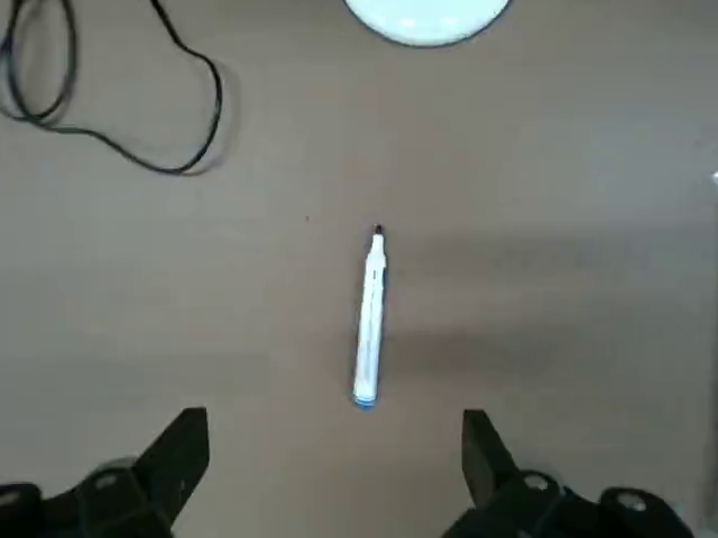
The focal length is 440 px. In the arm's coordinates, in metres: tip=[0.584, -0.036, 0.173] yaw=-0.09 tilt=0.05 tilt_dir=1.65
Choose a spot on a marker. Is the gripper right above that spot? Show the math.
Marker: pixel (368, 316)
Spot straight below the gripper: (355, 323)
Gap right in the image: about 0.010 m
Gap up in the image: about 0.006 m
Image right, in the arm's axes = (cos(yaw), sin(yaw)) = (cos(-0.09), sin(-0.09)) = (0.996, -0.090)
Image up, in the arm's axes = (-sin(yaw), cos(yaw)) = (0.090, 0.996)
Move = gap right * image right + gap up * image up = 0.010 * (0.996, -0.090) + 0.006 * (0.090, 0.996) = (0.011, 0.005) m
Target = tip + move = (0.584, -0.036) + (0.011, 0.005) = (0.595, -0.031) m
Distance to move = sqrt(0.011^2 + 0.005^2) = 0.012 m
Lined up (within 0.02 m)? 0.012 < 0.02, so yes
